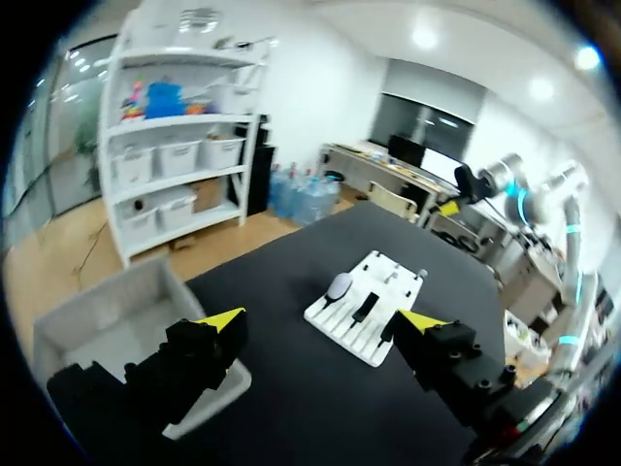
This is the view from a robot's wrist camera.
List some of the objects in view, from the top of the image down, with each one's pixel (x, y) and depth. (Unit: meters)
- white storage basket: [229, 99]; 1.086 m
- black computer monitor: [401, 148]; 2.473 m
- white storage basket: [219, 154]; 1.274 m
- white storage basket: [179, 158]; 1.063 m
- wooden desk: [410, 175]; 2.256 m
- large water bottle: [277, 178]; 2.011 m
- large water bottle: [332, 186]; 2.097 m
- brown cardboard box: [209, 192]; 1.552 m
- large water bottle: [283, 203]; 2.073 m
- white storage basket: [175, 205]; 1.197 m
- wooden chair: [405, 208]; 1.580 m
- white metal shelf: [226, 211]; 1.715 m
- white plastic tray: [397, 287]; 0.435 m
- black plastic part: [360, 315]; 0.321 m

